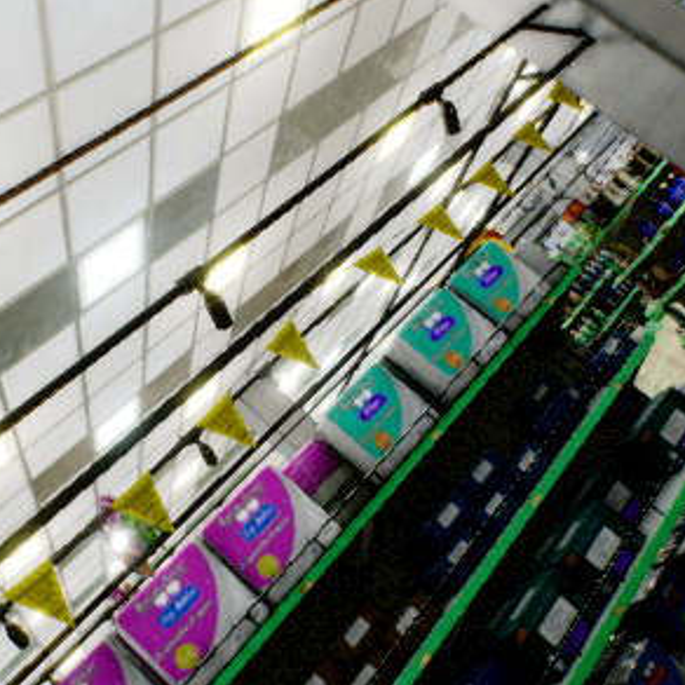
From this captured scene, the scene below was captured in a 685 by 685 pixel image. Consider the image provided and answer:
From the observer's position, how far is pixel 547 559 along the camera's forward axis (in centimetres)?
394

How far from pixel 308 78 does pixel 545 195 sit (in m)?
26.7

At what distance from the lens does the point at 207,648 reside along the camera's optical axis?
10.2 feet

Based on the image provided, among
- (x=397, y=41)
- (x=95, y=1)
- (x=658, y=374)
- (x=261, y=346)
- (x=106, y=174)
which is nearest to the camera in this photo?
(x=95, y=1)

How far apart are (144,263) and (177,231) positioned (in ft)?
1.49

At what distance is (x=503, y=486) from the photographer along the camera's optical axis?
12.6ft

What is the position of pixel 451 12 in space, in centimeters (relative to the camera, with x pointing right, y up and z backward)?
(130, 399, -938)

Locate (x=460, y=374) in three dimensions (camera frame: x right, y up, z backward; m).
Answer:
(0.63, -0.18, -4.11)

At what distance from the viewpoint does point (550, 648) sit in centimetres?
352

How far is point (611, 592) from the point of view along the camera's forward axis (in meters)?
3.73

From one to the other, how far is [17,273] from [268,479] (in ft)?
10.2

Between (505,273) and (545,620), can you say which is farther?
(505,273)

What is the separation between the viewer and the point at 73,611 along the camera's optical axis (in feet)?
49.6

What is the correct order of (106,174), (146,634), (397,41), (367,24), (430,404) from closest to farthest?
(146,634)
(430,404)
(106,174)
(367,24)
(397,41)

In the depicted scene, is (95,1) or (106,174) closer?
(95,1)

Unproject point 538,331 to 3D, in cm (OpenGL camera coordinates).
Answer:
(127, 6, -500)

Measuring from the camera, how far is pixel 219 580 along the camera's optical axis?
3265 millimetres

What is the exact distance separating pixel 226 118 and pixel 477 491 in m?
4.18

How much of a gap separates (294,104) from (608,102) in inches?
117

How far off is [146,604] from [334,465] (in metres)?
1.52

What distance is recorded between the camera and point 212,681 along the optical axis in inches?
121

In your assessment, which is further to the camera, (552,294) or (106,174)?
(106,174)

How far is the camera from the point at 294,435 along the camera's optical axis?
1365 cm
